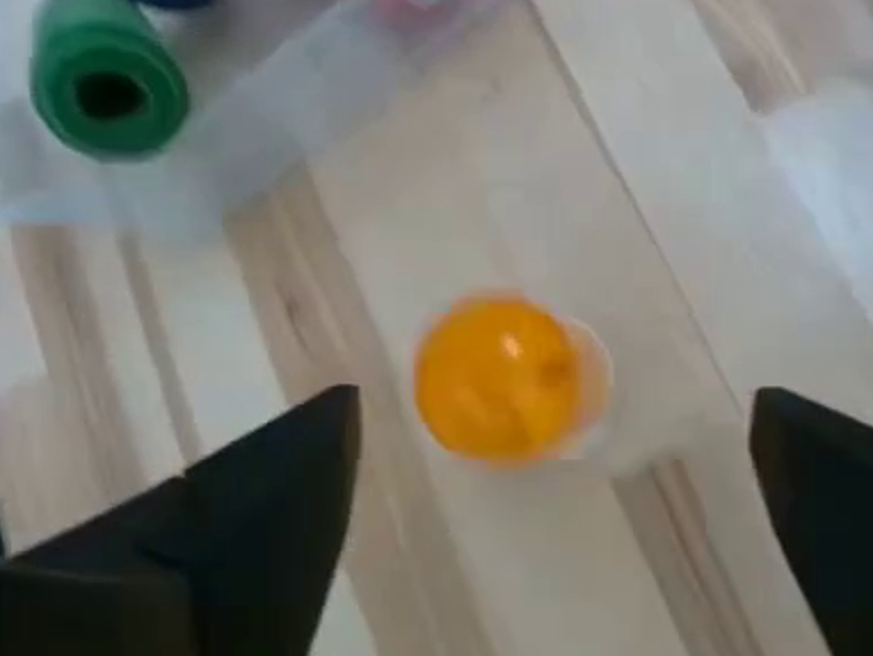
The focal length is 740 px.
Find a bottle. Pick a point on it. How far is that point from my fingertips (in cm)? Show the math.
Where the fingertips would meet: at (561, 416), depth ~ 10.9 cm
Bottle: at (499, 378), depth ~ 15.1 cm
Forward = object depth - fingertip depth = 15.1 - 10.9 = 4.2 cm
Right of the fingertips ~ -0.9 cm
Down from the fingertips ~ 0.0 cm
Distance = sqrt(forward**2 + right**2 + down**2) = sqrt(4.2**2 + (-0.9)**2 + 0.0**2) = 4.3 cm
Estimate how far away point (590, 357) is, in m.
0.228
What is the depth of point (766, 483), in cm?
10.1
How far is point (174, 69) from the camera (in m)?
0.199
